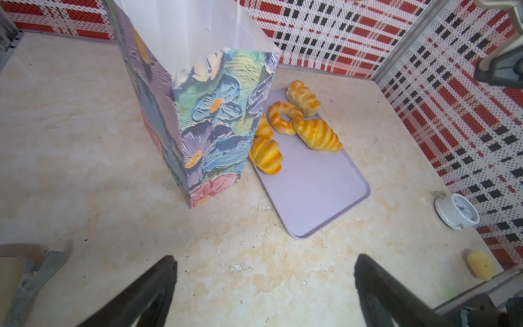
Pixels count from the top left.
Estimate how much forward motion is left before the fingertips draw even with the croissant at (316, 134).
Along where the gripper points, the separation between its tips and the croissant at (316, 134) is 14.6 inches.
How far should the fingers shift up or down, in the wrist frame, to be in line with the paper bag at (215, 127)?
In gripper coordinates, the vertical delta from the gripper's pointing axis to the paper bag at (215, 127) is 1.1 inches up.
How much approach distance remains between the fingertips and the paper bag at (215, 127)?
Projected onto the approach axis, the distance from the fingertips to the paper bag at (215, 127) comes to 5.3 inches.
Along the line the hand is pointing, how far ahead of the fingertips does the lavender tray at (319, 187) lie?
Only counting the approach direction, the lavender tray at (319, 187) is forward of the fingertip plane by 12.0 inches.
Is the paper bag at (215, 127) found on the right side of the jaws from the camera's view? Return a boolean.
False
how much to nudge the hand left or right for the croissant at (316, 134)
I need to move sideways to line up with the croissant at (316, 134), and the move is 5.2 inches to the right.
Is it a move to the right to line the TCP up with the lavender tray at (319, 187)? Return a boolean.
True
